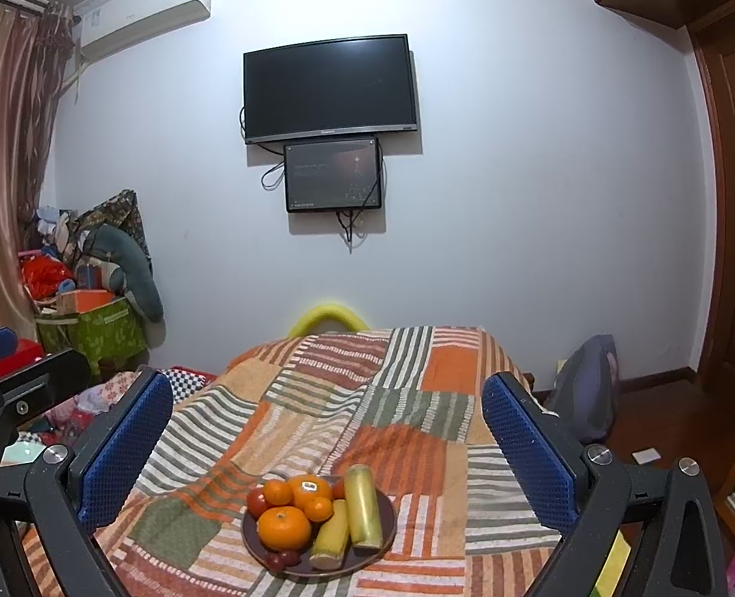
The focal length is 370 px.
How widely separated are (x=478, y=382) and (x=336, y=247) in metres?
0.963

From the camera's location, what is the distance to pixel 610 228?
1440 millimetres

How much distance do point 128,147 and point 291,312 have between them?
120.6cm

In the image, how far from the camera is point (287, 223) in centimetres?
154.3

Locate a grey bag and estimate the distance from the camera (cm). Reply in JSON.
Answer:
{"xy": [586, 386], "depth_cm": 134.2}

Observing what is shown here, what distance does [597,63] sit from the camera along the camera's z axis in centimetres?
125.3

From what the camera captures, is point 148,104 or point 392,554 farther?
point 148,104

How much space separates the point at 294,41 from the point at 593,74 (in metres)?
1.409

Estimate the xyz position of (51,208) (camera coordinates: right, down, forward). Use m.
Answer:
(-1.754, -0.480, 1.472)

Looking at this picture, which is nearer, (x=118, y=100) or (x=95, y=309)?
(x=95, y=309)

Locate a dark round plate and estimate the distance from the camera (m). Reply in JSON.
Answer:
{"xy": [387, 512], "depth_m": 0.419}

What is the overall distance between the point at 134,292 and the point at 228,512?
147.1 cm

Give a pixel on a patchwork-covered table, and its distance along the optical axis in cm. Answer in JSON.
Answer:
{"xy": [396, 404], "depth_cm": 69.7}

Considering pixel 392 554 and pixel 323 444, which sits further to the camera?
pixel 323 444

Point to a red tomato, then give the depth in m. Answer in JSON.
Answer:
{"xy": [256, 501], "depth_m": 0.403}

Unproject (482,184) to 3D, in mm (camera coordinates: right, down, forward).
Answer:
(486, -462, 1447)

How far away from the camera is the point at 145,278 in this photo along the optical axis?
1.539 m

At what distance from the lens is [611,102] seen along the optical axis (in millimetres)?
1295

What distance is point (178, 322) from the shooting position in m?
1.691

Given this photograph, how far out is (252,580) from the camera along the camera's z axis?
30.5 centimetres

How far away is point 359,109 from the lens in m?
1.344
